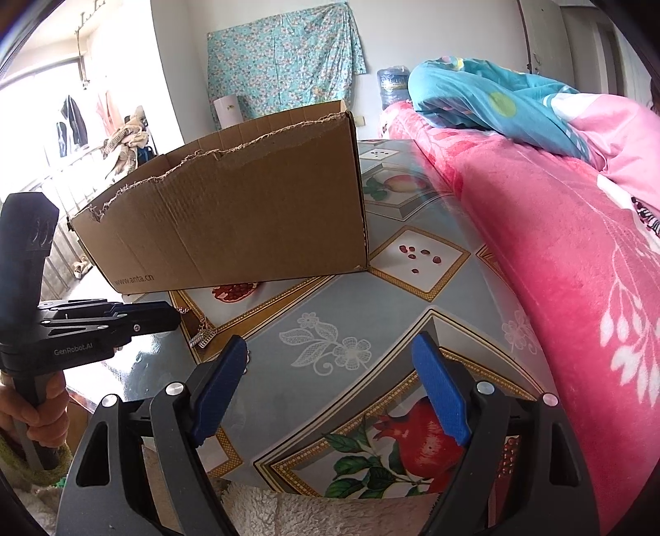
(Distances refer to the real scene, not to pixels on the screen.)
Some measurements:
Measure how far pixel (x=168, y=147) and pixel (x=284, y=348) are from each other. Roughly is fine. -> Approx. 80 inches
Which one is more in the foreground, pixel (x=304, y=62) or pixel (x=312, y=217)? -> Pixel (x=312, y=217)
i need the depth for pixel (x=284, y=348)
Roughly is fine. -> Approx. 6 inches
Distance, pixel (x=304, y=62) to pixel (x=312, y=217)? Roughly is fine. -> Approx. 85 inches
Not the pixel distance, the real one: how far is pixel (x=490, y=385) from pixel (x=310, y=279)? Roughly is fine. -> Approx. 6 inches
